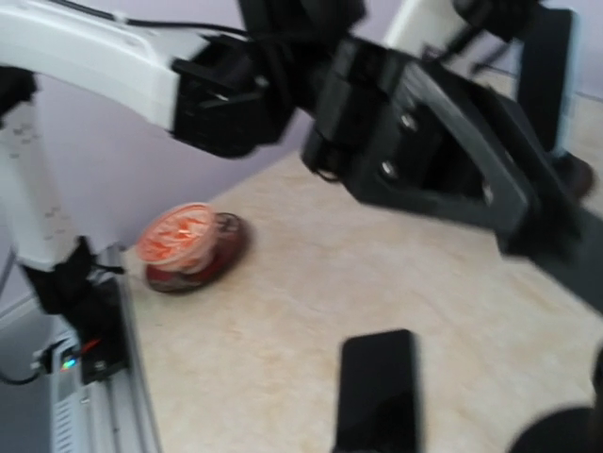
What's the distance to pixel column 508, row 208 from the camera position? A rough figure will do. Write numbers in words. One hundred fifty-seven millimetres
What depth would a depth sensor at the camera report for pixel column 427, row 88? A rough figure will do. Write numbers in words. One hundred eighty-one millimetres
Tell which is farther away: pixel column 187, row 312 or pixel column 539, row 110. Pixel column 187, row 312
